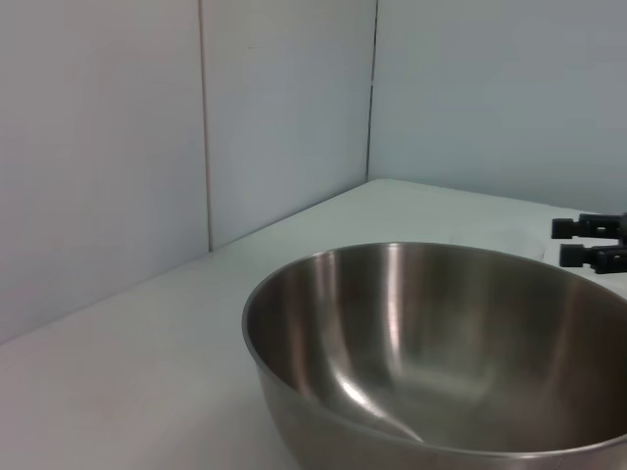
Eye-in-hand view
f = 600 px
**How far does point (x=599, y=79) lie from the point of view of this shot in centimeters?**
79.8

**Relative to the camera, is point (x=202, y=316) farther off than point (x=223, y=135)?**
nope

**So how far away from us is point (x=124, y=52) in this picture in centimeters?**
49.5

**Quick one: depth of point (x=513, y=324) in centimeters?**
40.2

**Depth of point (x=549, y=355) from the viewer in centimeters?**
38.0

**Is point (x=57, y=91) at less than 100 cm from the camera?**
yep

